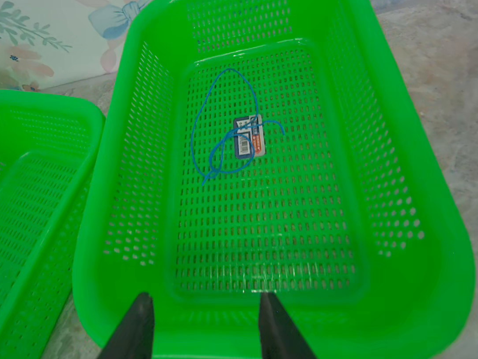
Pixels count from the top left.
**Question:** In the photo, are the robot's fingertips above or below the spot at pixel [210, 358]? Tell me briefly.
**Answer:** The robot's fingertips appear above the spot at pixel [210, 358] in the photo.

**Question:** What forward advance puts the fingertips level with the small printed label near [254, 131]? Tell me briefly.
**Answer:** Approximately 26.5 cm.

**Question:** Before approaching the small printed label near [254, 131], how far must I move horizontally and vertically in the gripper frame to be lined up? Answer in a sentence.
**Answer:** You'd move 5.0 cm right and 6.7 cm down.

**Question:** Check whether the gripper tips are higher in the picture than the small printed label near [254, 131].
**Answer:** No.

